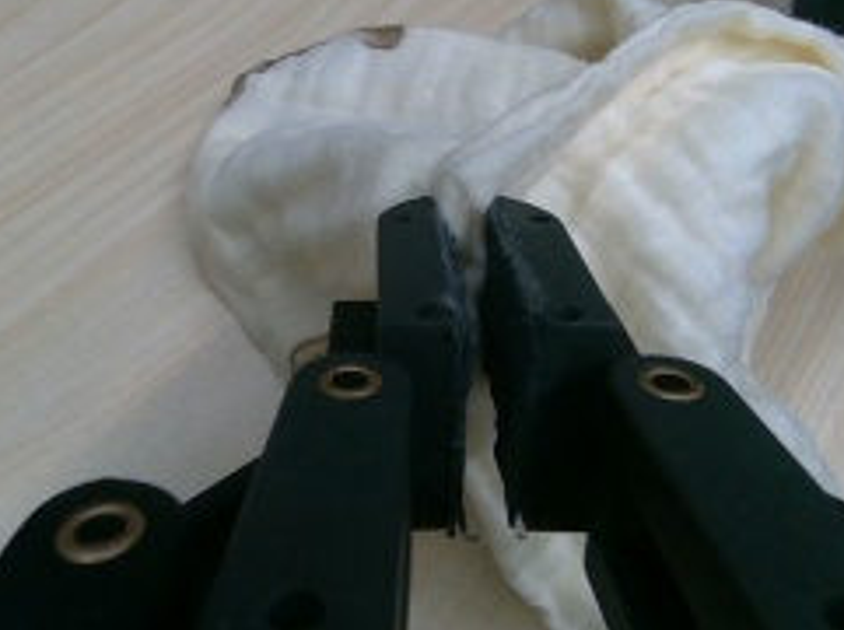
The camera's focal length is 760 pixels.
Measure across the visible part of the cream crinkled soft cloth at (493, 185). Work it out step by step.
Real size ≈ 13.0 cm
Edges: (212, 129), (806, 248)
Size in the image = sqrt((806 - 212)^2 + (248 - 129)^2) = 606 px
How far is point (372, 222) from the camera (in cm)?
14.3
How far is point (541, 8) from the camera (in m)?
0.20
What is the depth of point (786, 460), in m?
0.06
